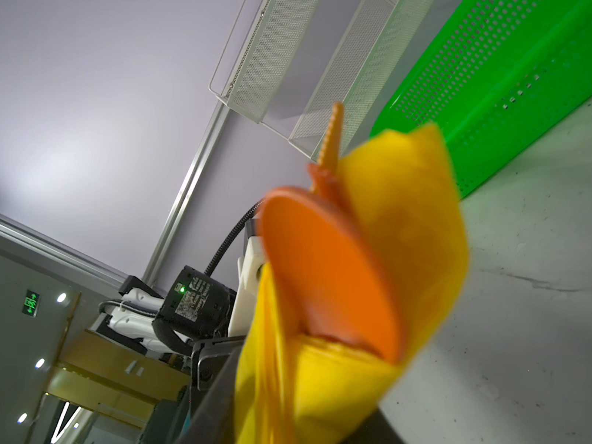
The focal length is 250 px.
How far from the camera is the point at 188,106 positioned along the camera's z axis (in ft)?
1.803

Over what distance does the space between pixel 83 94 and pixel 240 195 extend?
0.410 meters

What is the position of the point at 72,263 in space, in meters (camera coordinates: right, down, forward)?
(-0.613, 0.106, 0.653)

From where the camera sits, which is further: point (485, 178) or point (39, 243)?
point (39, 243)

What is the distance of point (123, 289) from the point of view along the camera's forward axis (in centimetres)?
40.2

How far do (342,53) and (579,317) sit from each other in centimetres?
52.1

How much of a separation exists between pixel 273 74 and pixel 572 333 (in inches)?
19.95

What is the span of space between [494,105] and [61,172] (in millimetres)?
853

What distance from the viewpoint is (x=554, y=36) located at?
0.687ft

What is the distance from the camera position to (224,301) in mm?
251

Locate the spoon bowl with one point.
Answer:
(326, 269)

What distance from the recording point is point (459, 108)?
0.436m

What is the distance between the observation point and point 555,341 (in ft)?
0.668

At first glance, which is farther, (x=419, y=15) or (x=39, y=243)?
(x=39, y=243)

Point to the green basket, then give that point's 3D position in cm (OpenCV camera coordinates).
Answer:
(510,96), at (20.6, -11.3, 24.5)

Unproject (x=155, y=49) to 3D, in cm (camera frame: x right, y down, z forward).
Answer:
(-30.2, -34.8, 51.1)

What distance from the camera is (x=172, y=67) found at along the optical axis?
523mm

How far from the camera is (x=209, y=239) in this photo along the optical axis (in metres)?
0.654

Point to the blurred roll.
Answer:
(414, 230)

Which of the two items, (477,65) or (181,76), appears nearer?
(477,65)
